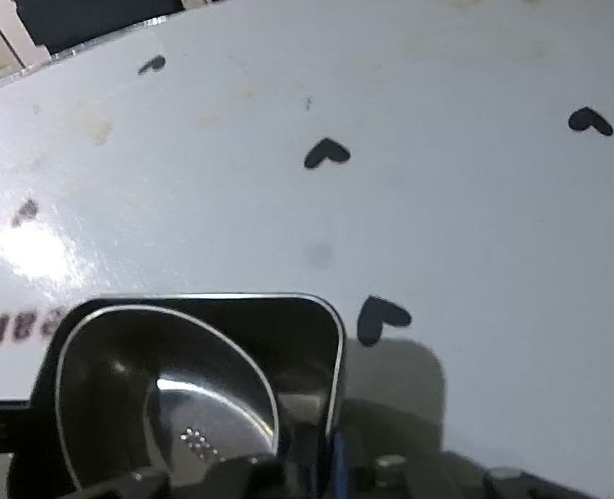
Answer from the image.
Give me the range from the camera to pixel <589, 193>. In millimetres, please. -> 247 millimetres
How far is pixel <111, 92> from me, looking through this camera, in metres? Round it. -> 0.43 metres
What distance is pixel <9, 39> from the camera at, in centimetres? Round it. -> 198 centimetres
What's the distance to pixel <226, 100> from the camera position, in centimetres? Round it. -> 37 centimetres
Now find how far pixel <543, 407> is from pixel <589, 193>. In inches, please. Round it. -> 5 inches
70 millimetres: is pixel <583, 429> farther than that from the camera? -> yes
